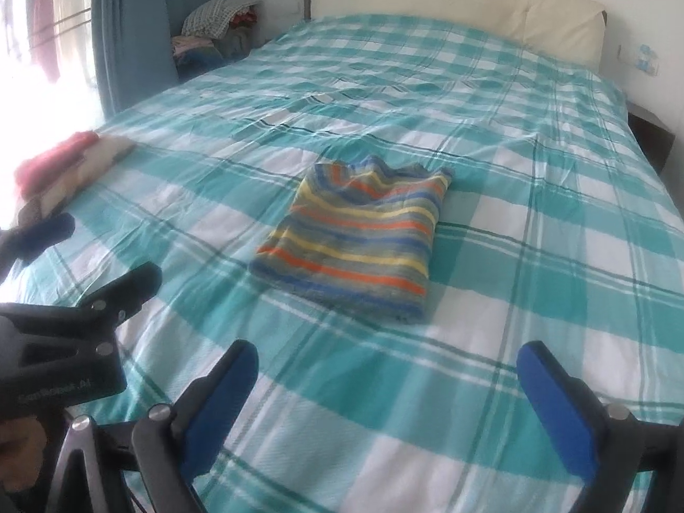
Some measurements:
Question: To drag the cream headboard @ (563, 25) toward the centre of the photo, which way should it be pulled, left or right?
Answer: left

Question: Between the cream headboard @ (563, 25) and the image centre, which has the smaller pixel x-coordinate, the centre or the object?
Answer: the centre

